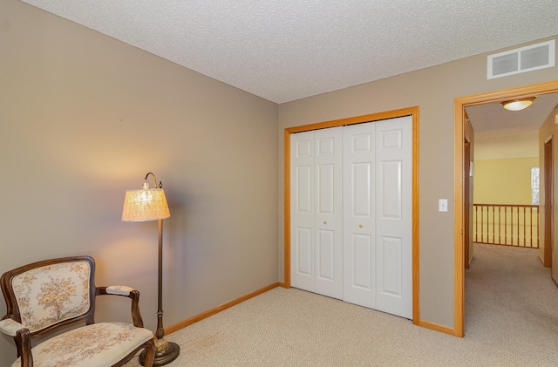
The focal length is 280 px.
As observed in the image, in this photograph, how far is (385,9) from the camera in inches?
72.4

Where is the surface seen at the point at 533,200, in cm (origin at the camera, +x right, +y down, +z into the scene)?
(850, 55, 925)

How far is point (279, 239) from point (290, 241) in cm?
17

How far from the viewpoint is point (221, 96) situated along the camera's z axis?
10.3 ft

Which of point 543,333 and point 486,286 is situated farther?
point 486,286

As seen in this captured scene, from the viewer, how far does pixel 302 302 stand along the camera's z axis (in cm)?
331

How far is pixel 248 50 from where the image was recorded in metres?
2.42

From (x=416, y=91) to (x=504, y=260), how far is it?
4502mm

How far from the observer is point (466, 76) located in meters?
2.56

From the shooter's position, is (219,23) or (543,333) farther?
(543,333)

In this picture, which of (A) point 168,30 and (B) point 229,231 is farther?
(B) point 229,231

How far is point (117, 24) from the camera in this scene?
6.77 feet

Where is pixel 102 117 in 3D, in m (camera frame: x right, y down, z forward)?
(-1.40, -0.52, 2.19)

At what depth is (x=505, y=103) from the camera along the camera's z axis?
2953mm

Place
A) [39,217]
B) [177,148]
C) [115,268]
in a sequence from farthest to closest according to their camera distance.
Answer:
[177,148], [115,268], [39,217]

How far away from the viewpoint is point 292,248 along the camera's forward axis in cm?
386

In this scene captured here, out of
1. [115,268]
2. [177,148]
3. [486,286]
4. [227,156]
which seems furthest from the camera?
[486,286]

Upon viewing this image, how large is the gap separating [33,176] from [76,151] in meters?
0.31

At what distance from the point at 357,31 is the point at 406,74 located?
3.47 ft

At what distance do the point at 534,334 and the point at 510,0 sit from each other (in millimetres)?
2832

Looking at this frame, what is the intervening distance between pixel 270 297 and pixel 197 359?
1.39 m

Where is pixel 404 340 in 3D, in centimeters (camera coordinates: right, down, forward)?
(112, 140, 247)

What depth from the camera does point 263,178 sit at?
371cm
